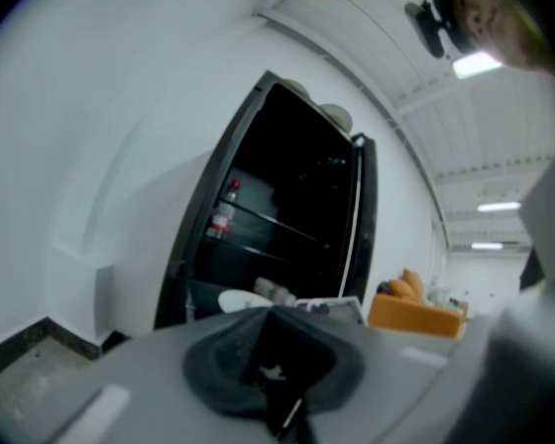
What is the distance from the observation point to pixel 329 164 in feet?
1.511

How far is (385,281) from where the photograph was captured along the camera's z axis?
3.544ft

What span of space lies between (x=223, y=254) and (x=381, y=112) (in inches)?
97.31

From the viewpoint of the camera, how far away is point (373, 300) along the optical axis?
1.005 meters

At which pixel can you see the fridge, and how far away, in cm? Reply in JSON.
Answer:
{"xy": [287, 216], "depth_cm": 60.7}

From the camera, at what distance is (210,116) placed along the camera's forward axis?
58.4cm

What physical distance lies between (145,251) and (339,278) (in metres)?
0.638

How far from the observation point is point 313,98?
923 millimetres

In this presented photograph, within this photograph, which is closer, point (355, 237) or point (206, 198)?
point (206, 198)

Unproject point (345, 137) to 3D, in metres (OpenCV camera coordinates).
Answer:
(0.218, -0.273, 0.431)

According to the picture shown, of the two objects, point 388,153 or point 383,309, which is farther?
point 388,153

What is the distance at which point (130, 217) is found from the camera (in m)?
0.408

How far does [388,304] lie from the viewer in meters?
0.897

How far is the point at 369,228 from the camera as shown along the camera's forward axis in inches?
13.63

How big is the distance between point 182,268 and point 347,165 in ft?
1.665

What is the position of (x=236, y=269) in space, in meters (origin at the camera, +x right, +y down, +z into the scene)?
(-0.150, 0.172, 0.516)

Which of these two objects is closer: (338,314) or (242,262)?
(338,314)

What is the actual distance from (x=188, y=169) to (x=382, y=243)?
1.406 meters
